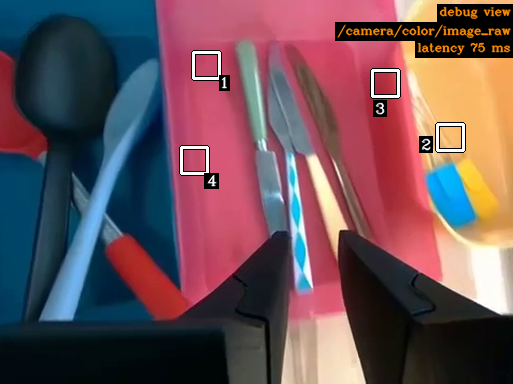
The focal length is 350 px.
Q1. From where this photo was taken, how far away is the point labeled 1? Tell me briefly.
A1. Depth: 32.0 cm.

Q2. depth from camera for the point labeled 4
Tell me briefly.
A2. Roughly 30.8 cm.

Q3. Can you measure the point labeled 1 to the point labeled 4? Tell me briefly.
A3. Somewhere around 8.9 cm.

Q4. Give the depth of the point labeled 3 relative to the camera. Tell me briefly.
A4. Estimated at 29.2 cm.

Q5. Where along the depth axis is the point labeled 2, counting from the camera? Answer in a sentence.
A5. The depth is 32.6 cm.

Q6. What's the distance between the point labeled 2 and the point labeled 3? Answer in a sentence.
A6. It's about 9.5 cm.

